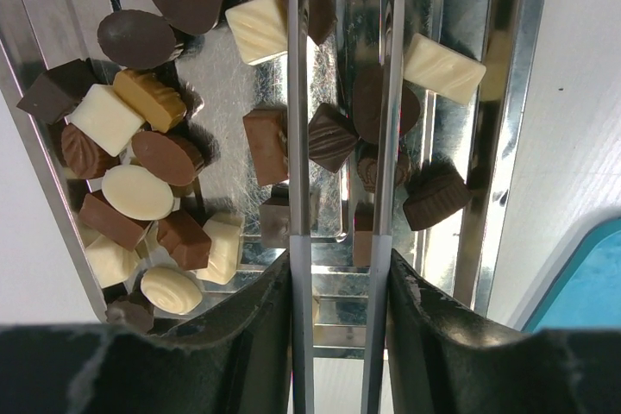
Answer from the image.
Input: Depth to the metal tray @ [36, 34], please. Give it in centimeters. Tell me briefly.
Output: The metal tray @ [36, 34] has a depth from the camera of 18.3 centimeters.
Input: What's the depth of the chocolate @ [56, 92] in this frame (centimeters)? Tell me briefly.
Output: Relative to the camera, the chocolate @ [56, 92] sits at a depth of 17.1 centimeters.
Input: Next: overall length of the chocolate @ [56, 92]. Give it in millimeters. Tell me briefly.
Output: The longest side of the chocolate @ [56, 92] is approximately 35 millimeters.
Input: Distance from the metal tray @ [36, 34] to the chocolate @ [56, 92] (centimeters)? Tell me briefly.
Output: Measured point to point, the chocolate @ [56, 92] and the metal tray @ [36, 34] are 3.9 centimeters apart.
